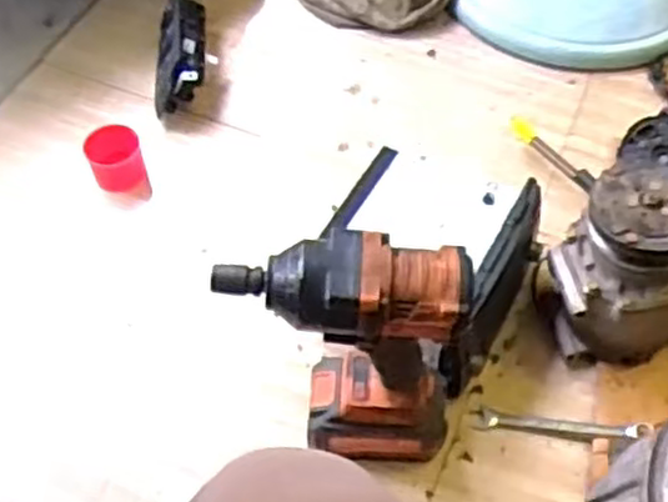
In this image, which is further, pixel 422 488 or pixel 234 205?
pixel 234 205

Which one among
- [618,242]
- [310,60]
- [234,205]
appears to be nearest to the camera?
[618,242]

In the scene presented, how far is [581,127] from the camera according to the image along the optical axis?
1107 millimetres

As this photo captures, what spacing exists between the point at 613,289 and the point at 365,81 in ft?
1.660

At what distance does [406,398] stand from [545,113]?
0.523m

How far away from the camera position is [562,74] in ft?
3.887

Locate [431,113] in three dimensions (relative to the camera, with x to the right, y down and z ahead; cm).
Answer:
(12.9, -18.2, 113.6)

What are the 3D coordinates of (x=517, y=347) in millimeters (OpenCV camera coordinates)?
(197, 104, 925)

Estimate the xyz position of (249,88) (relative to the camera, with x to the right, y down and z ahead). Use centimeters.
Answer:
(-11.5, -22.1, 117.6)

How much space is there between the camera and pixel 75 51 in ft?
4.117

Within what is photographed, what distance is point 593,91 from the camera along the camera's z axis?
1152 mm

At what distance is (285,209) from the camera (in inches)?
42.49

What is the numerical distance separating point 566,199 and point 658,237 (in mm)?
265

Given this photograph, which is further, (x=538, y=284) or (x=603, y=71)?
(x=603, y=71)

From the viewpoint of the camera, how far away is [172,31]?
1.149 m

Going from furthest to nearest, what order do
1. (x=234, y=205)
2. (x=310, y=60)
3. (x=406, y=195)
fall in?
(x=310, y=60)
(x=234, y=205)
(x=406, y=195)

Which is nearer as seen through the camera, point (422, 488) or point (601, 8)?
point (422, 488)

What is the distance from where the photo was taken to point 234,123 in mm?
1146

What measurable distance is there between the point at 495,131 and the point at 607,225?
345mm

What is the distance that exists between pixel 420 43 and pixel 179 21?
334 mm

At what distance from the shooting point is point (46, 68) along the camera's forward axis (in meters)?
1.233

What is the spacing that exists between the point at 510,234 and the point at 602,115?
356 millimetres

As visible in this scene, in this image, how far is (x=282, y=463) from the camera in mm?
313
